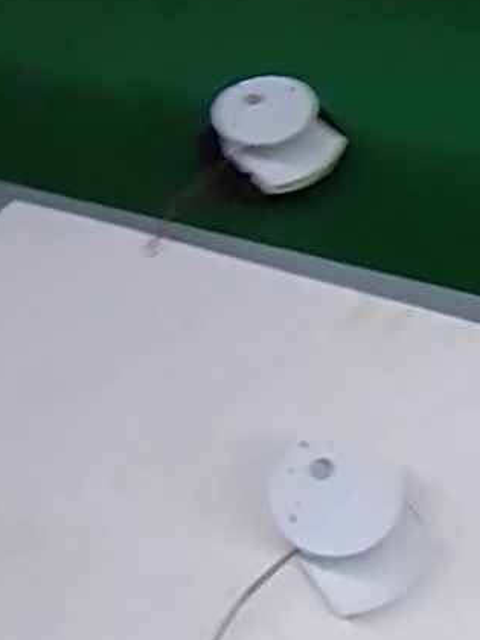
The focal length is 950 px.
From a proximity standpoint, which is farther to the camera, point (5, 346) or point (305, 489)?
point (5, 346)

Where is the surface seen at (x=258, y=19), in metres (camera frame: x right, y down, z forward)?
(0.019, -0.326, 1.009)

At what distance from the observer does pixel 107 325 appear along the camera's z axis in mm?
601

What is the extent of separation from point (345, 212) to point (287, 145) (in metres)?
0.06

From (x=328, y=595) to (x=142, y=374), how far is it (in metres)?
0.19

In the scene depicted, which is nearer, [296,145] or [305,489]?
[305,489]

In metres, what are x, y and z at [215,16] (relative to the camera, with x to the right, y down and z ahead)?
(-0.027, -0.327, 1.004)

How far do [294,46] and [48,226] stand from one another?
0.48 meters

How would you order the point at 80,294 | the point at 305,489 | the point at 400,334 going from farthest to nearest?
1. the point at 80,294
2. the point at 400,334
3. the point at 305,489

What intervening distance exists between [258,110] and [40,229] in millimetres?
161

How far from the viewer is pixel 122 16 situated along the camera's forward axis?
105.4 cm

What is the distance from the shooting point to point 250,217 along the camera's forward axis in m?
0.63

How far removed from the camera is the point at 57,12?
46.16 inches

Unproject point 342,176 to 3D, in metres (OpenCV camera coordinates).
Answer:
(0.067, -0.095, 0.619)

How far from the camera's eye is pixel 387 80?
0.91 m

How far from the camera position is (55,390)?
1.946ft

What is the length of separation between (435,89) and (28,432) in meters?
0.52

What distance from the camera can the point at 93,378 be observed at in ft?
1.95

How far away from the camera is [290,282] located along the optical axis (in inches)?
22.77

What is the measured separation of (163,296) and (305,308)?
3.56 inches

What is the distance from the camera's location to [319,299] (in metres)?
0.57

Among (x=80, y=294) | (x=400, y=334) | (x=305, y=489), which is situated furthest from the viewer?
(x=80, y=294)

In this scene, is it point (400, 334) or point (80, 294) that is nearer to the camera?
point (400, 334)
